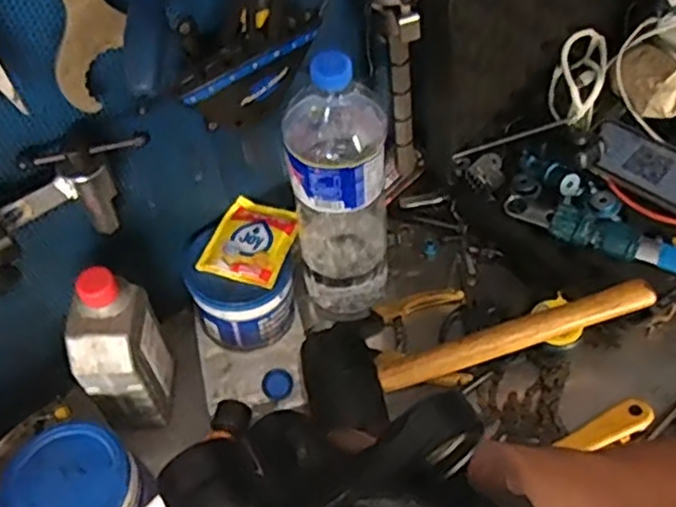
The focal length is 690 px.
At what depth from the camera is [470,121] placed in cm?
76.8

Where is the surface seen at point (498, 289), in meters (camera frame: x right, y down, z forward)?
(0.175, 0.039, 0.745)

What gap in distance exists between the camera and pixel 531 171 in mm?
761

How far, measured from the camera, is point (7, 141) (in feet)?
1.678

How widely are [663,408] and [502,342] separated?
0.175 meters

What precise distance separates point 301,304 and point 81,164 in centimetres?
30.3

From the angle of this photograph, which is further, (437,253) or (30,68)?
(437,253)

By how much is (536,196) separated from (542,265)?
82 millimetres

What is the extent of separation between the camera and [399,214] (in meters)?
0.818

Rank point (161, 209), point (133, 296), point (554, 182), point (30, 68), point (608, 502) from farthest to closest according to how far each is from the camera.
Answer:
point (554, 182) > point (161, 209) > point (133, 296) > point (30, 68) > point (608, 502)

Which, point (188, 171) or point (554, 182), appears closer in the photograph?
point (188, 171)

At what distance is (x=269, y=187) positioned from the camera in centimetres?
73.1

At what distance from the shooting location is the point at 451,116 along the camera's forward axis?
2.401 feet

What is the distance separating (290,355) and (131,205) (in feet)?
0.714

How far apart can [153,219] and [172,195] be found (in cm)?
2.8

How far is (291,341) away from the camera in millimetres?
723

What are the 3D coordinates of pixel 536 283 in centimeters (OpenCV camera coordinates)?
(21.6, 3.3, 74.1)

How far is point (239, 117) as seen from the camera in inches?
24.01

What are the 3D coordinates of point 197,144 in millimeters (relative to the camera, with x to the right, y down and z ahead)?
(-130, -101, 645)

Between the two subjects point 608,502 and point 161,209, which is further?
point 161,209

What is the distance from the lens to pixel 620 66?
77.5 cm

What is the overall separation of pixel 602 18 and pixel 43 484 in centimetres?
76.1

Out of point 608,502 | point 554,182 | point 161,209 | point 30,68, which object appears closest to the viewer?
point 608,502
